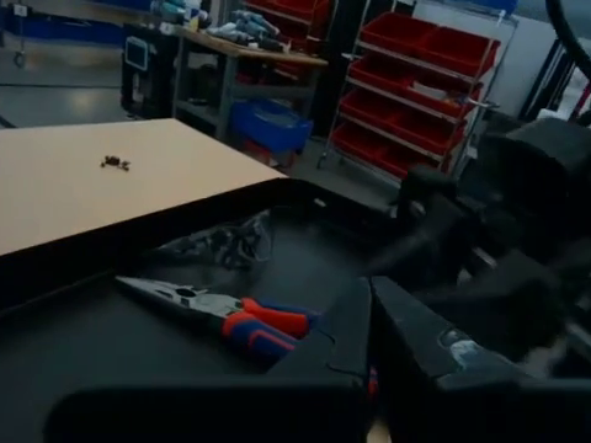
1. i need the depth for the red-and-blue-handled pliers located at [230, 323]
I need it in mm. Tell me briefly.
Around 285 millimetres.
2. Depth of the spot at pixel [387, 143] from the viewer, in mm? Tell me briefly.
Its depth is about 3712 millimetres.
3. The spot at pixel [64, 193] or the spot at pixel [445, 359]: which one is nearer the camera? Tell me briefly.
The spot at pixel [445, 359].
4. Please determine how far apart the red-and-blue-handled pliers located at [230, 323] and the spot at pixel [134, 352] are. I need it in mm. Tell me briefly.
That's roughly 63 millimetres.
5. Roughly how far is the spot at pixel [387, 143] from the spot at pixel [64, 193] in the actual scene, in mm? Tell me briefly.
They're about 3039 millimetres apart.
